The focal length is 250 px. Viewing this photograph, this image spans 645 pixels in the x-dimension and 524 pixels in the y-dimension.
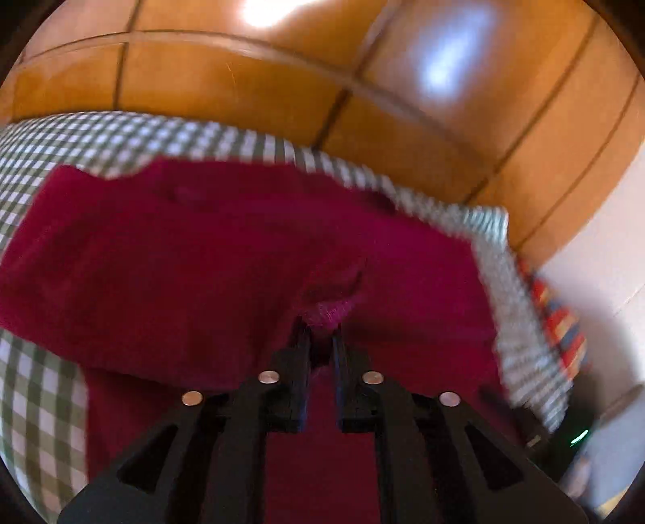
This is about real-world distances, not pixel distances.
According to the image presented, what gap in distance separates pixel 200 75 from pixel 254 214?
301 mm

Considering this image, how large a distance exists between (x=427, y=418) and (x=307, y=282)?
126 mm

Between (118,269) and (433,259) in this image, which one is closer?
(118,269)

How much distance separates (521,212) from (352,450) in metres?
0.88

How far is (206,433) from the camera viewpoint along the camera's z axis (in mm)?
58

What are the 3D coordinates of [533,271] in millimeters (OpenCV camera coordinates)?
(624, 3, 546)

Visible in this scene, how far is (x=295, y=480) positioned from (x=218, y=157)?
1.036 ft

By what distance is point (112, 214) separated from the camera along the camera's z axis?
144 mm

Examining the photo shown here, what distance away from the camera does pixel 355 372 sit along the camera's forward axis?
0.09 meters

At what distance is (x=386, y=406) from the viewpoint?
0.07 meters

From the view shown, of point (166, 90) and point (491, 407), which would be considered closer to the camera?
point (491, 407)

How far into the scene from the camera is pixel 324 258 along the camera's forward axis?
0.651 ft

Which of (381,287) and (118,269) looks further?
(381,287)

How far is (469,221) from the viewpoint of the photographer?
0.58 meters

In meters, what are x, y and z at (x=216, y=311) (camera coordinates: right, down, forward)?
(-0.065, 0.025, 0.144)

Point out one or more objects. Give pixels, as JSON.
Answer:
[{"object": "sleeve", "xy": [335, 298]}]

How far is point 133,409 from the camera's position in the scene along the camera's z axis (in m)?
0.09

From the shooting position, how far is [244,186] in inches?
8.44
